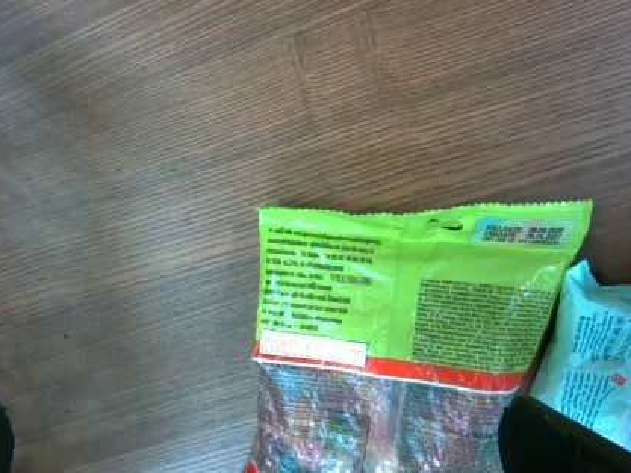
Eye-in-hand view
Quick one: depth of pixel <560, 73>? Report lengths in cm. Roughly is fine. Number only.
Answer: 24
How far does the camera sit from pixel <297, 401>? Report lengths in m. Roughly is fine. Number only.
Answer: 0.23
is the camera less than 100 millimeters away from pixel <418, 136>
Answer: no
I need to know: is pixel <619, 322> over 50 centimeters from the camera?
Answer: no
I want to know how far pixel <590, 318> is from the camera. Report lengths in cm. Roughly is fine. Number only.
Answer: 22
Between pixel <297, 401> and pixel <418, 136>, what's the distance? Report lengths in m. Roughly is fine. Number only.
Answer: 0.14
